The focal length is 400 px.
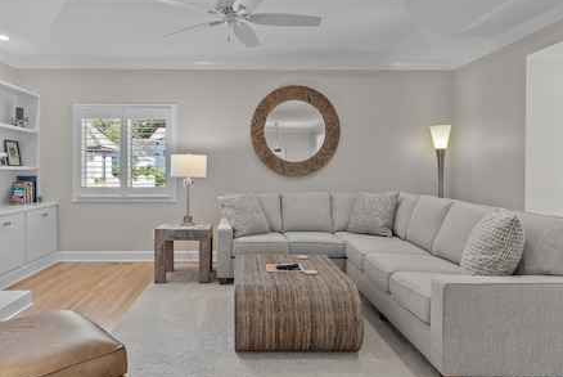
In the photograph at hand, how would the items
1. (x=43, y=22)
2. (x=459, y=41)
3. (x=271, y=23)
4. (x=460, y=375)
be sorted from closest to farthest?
(x=460, y=375) < (x=271, y=23) < (x=43, y=22) < (x=459, y=41)

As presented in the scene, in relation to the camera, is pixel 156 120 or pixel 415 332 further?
pixel 156 120

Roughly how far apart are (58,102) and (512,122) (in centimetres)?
526

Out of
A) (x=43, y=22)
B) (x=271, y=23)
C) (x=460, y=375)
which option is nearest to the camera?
(x=460, y=375)

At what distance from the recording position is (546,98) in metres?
4.01

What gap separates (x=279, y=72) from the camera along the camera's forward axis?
207 inches

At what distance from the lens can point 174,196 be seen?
205 inches

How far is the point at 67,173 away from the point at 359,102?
3932 mm

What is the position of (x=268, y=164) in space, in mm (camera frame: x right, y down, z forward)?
(-192, -324, 5278)

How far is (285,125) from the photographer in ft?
17.4

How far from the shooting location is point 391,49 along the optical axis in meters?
5.02

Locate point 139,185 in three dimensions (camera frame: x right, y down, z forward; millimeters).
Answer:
(-1868, -36, 5133)

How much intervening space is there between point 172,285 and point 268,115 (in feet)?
8.00

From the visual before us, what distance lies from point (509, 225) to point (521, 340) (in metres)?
0.66

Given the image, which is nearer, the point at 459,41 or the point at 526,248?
the point at 526,248

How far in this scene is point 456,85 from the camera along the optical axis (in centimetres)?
540

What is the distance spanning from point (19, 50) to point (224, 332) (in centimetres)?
409

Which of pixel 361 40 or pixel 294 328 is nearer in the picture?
pixel 294 328

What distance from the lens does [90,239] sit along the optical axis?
5.10 m

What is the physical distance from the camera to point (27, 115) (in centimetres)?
485

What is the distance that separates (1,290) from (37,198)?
1494 mm

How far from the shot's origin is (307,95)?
208 inches

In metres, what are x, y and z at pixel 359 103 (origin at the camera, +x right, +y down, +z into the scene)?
(1.01, -1.13, 5.40)
